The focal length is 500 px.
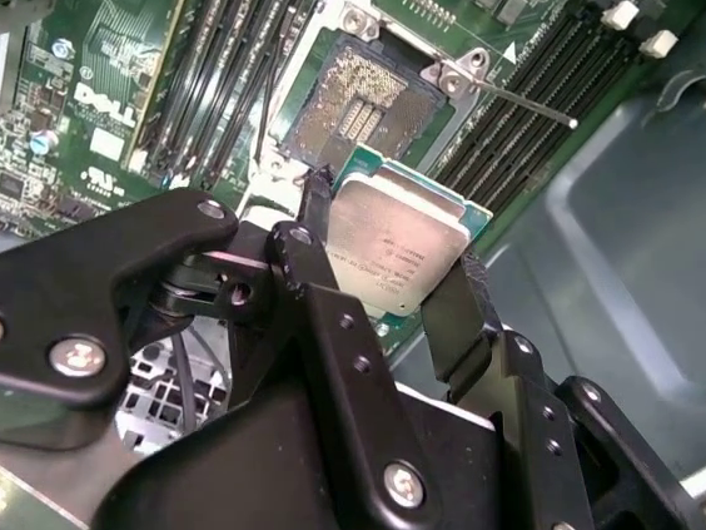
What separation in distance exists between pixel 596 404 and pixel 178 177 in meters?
0.184

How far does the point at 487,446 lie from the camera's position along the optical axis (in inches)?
3.47

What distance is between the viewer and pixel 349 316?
3.50 inches

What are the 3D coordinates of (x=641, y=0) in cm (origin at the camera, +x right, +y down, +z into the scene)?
(10.7, -9.8, 18.3)

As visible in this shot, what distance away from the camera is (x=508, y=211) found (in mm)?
241

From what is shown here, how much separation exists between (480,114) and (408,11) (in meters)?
0.052

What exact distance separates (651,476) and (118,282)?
0.102 metres

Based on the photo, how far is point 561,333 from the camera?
0.612 ft

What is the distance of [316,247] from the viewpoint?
0.112 metres

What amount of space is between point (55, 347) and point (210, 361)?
280 mm

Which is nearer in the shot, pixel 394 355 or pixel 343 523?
pixel 343 523

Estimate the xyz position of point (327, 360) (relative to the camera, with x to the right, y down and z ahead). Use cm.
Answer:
(-0.4, 1.5, 7.7)

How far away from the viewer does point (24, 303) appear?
0.064 metres

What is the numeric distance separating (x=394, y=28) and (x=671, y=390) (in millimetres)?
155

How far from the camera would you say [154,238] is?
8.9cm

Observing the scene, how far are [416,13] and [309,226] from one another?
11.7 centimetres

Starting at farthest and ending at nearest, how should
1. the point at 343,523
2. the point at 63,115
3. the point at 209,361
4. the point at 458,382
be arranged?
the point at 209,361
the point at 63,115
the point at 458,382
the point at 343,523

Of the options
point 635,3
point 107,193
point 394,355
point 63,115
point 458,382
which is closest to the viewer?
point 458,382

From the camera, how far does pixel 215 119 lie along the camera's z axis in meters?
0.216

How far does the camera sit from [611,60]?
0.197 meters

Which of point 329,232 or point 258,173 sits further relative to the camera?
point 258,173

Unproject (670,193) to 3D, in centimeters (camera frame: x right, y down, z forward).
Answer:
(11.2, -2.5, 17.3)

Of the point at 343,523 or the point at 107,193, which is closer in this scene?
the point at 343,523
